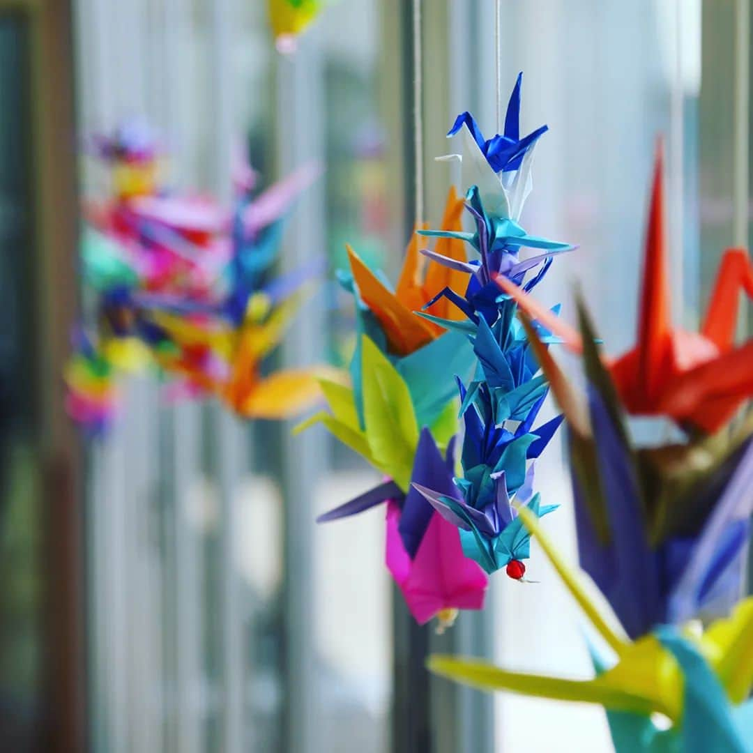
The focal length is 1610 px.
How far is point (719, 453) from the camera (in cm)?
51.0
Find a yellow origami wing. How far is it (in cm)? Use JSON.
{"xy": [340, 419], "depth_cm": 61.9}
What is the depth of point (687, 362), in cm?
51.4
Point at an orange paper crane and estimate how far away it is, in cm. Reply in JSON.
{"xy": [415, 288], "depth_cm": 59.6}
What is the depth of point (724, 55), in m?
0.77
